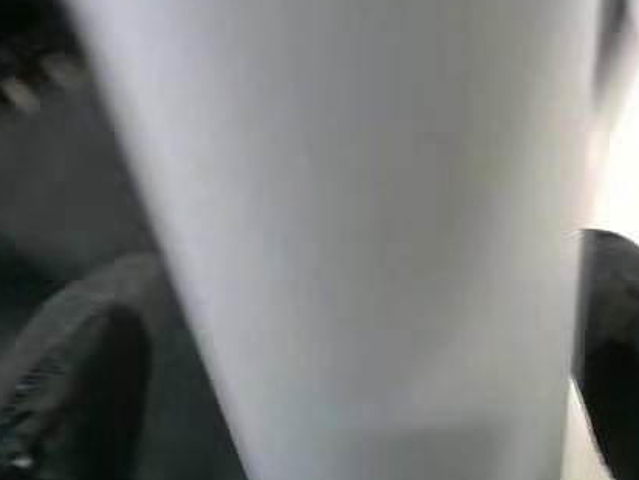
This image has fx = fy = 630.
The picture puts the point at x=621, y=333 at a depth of 7.5 cm.
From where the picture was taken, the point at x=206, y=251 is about 6.4 cm away.
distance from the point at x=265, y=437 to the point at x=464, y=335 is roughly 3.0 cm
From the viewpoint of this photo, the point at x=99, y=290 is 8.1 cm away.
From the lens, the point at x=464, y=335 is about 6.4 cm away.
